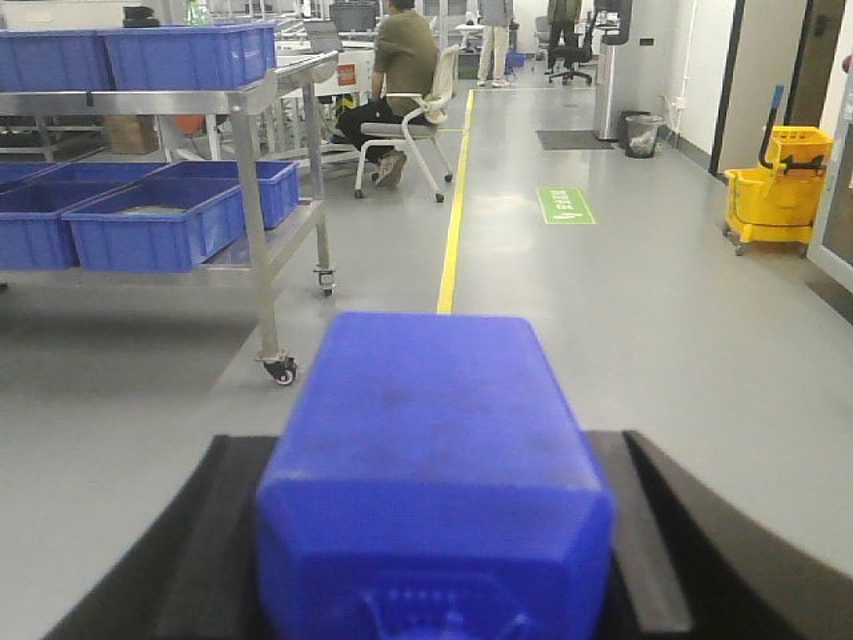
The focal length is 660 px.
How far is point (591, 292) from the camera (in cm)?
258.3
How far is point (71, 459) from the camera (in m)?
1.739
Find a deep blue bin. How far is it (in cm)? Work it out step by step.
Pixel: (436, 500)
Edges: (264, 476), (603, 476)
Size in pixels = 603 - 264 = 339 px
True size ≈ 3.9 cm
Distance from the camera = focal length · true size / size in pixels = 660 · 3.9 / 339 = 7.6 cm
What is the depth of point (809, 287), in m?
2.570
